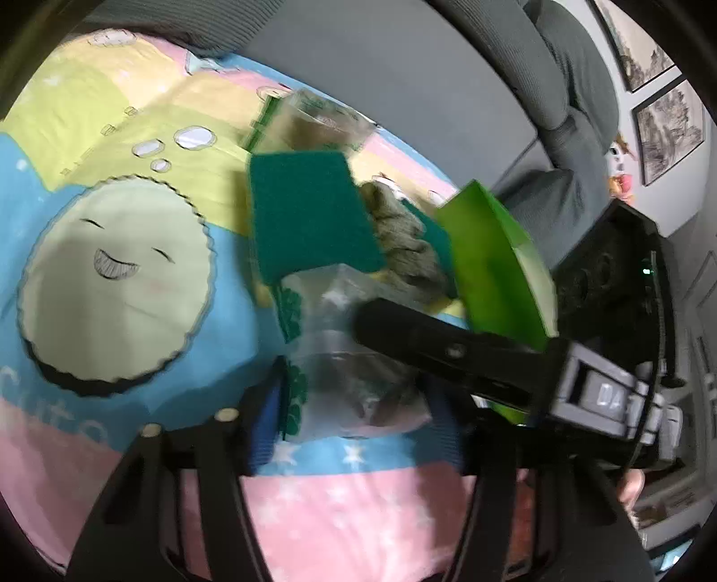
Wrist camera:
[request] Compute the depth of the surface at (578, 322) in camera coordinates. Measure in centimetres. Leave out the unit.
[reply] 12.0
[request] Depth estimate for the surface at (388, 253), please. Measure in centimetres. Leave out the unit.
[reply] 15.3
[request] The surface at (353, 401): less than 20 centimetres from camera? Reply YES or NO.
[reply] YES.
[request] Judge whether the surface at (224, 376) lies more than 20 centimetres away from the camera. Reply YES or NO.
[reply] NO.
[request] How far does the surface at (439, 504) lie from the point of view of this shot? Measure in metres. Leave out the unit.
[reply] 0.130
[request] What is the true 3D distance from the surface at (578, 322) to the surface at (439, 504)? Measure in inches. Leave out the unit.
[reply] 5.5
